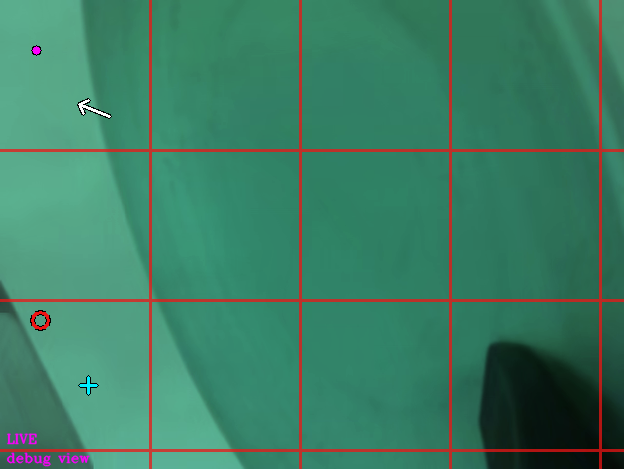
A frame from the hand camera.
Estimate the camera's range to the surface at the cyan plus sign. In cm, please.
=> 33
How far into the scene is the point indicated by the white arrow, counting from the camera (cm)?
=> 39
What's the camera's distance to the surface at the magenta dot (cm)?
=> 41
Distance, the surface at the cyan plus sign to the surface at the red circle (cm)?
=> 5
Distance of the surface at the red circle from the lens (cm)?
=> 34
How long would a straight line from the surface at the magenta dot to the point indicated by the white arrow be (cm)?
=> 6
